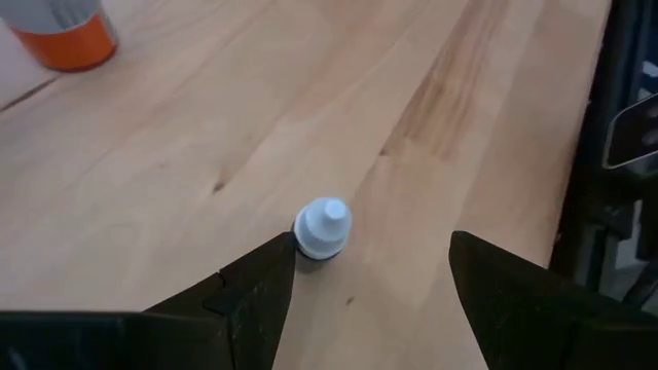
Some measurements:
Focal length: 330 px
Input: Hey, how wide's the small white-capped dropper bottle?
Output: About 2 cm.
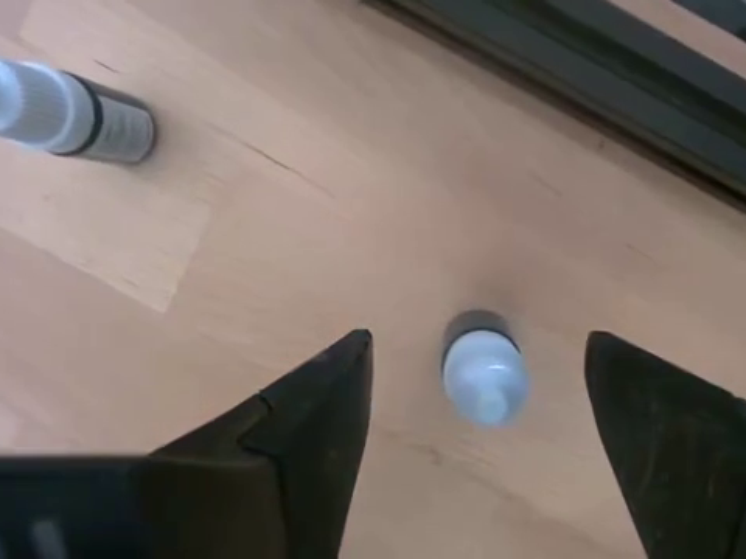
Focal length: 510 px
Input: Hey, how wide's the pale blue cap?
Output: About 2 cm.
